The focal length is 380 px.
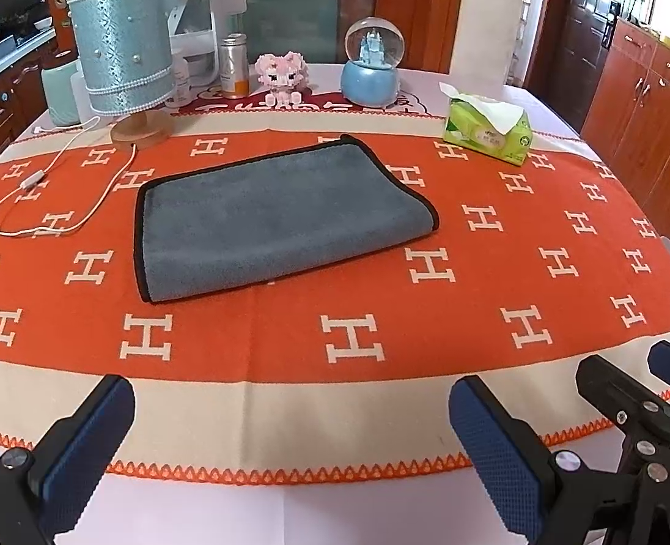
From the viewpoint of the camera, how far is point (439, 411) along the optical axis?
271 millimetres

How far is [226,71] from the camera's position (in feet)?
1.824

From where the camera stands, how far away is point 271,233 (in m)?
0.358

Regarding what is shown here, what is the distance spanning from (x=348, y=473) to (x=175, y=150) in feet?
1.483

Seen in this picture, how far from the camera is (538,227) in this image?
0.427 meters

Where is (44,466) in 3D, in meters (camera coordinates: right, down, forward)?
(-0.062, 0.044, 0.056)

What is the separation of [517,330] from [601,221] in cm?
29.6

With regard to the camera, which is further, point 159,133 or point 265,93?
point 265,93

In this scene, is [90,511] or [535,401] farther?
[535,401]

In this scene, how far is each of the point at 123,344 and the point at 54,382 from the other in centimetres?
7.5

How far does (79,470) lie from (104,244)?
0.347m

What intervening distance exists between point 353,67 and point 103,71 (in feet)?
1.264

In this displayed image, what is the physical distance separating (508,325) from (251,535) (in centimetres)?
28.0

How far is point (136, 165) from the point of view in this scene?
445mm

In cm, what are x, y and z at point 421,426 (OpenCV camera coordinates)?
(6.8, 11.4, 26.3)

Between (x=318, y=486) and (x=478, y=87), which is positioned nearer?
(x=318, y=486)

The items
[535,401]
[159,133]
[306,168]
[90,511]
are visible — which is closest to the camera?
[90,511]

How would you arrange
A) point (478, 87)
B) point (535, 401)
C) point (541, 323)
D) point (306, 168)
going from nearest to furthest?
point (535, 401)
point (541, 323)
point (306, 168)
point (478, 87)

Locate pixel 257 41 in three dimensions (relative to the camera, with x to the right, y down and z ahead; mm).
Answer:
(-165, -535, 739)

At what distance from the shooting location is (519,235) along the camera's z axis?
414 millimetres

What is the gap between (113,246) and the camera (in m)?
0.348

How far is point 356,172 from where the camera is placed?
0.435m

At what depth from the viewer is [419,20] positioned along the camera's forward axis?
2.269 ft
